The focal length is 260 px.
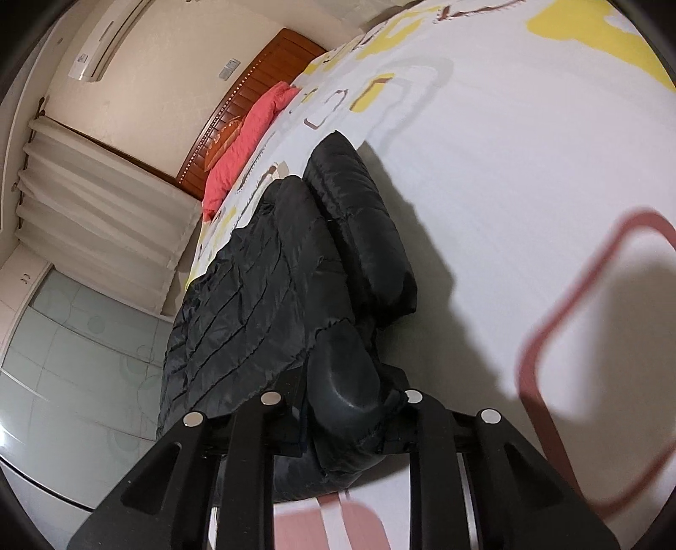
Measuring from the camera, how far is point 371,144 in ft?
0.792

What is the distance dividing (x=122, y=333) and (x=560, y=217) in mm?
2622

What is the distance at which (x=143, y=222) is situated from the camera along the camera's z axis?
150.4cm

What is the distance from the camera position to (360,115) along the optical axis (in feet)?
0.957

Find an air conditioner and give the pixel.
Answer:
(105, 38)

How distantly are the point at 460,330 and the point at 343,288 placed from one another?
6.0 cm

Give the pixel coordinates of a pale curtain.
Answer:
(105,212)

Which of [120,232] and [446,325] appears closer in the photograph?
[446,325]

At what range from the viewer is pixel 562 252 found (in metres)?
0.084

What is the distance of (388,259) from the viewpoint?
0.404 feet

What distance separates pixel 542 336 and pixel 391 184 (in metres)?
0.154

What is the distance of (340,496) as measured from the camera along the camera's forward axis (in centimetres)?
12.0

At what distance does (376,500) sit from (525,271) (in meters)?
0.139

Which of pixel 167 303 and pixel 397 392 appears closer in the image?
pixel 397 392

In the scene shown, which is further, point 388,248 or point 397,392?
point 388,248

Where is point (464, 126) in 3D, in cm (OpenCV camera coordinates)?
(9.0, -11.5, 15.0)

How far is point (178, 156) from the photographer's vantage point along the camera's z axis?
141.5 centimetres

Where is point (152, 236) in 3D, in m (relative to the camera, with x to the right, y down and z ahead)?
(-1.431, -0.360, 1.585)

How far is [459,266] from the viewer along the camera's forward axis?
12.6 centimetres
